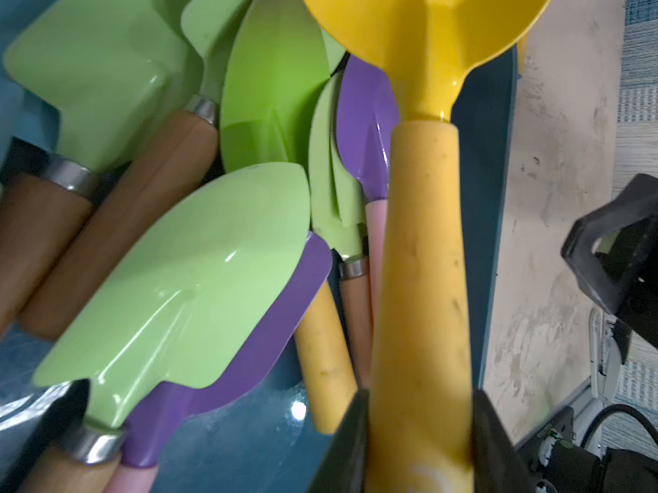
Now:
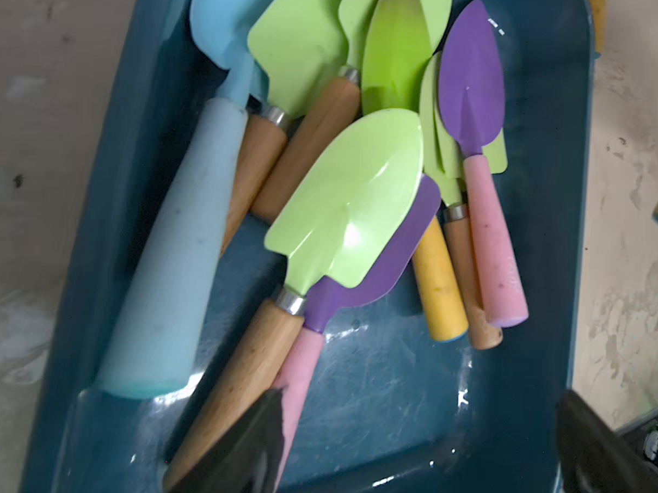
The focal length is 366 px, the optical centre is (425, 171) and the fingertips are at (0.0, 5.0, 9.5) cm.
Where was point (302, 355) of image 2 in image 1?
out of view
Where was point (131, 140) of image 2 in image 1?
out of view
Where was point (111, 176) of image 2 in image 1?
out of view
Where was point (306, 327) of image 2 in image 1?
[126, 465]
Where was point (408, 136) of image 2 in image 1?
[287, 194]
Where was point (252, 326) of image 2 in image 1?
out of view
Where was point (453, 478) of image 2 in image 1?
out of view
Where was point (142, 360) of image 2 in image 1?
out of view
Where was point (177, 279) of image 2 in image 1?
out of view
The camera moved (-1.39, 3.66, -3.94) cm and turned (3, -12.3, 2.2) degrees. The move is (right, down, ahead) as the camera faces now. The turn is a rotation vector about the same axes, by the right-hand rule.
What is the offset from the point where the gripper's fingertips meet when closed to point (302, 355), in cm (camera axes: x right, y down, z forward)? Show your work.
Match in image 1: out of view, so can't triangulate
Estimated depth ≈ 18.7 cm
Right of the camera ≈ -6.3 cm
Down from the camera ≈ 8.9 cm
Offset = (right, down, depth) - fingertips = (-6.3, 8.9, 18.7) - (0.0, 5.0, 9.5) = (-6.3, 3.9, 9.2) cm
Between the fingers? no
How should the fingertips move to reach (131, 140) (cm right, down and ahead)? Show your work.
Match in image 1: out of view, so can't triangulate
Estimated depth ≈ 10.8 cm
Right of the camera = (x - centre x) * depth / focal length = (131 - 425) * 10.8 / 366 = -8.7 cm
Down from the camera = (y - centre y) * depth / focal length = (140 - 171) * 10.8 / 366 = -0.9 cm
Offset = (right, down, depth) - fingertips = (-8.7, -0.9, 10.8) - (0.0, 5.0, 9.5) = (-8.7, -5.9, 1.3) cm
Between the fingers? no
